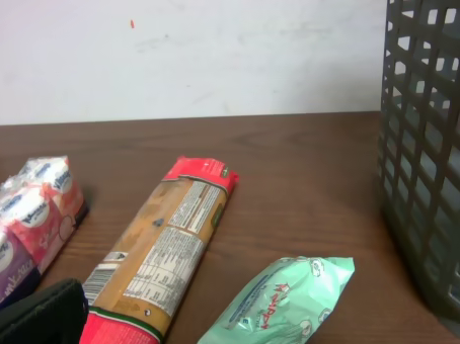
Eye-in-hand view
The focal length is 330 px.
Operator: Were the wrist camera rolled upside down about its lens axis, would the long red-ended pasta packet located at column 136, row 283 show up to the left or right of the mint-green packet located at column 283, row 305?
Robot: right
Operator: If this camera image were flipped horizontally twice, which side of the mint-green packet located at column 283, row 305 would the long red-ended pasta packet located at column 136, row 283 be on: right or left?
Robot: left
